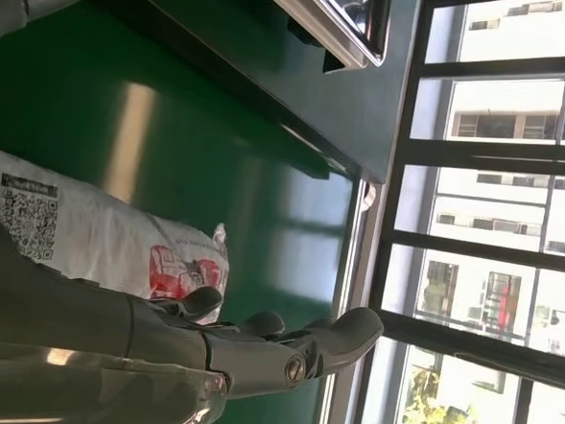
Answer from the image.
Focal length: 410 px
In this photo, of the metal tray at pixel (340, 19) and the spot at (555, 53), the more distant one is the spot at (555, 53).
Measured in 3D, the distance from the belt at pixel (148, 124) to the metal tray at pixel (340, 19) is 19cm.
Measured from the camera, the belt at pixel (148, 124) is 36cm away.
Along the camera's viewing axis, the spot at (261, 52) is 39cm out.
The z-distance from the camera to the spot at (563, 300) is 232cm.
